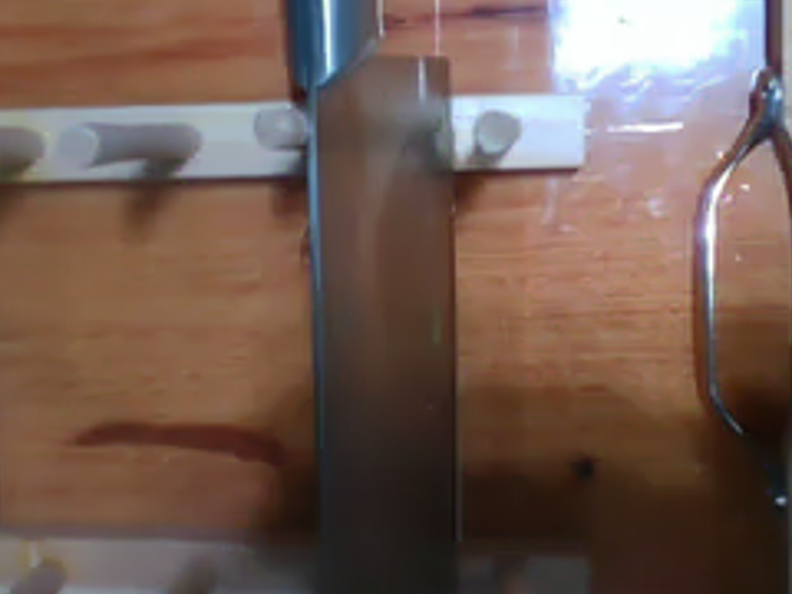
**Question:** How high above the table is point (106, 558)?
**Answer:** Its height is 18 millimetres.

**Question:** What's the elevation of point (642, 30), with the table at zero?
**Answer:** It's 0 millimetres up.

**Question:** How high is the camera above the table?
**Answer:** It's 410 millimetres up.

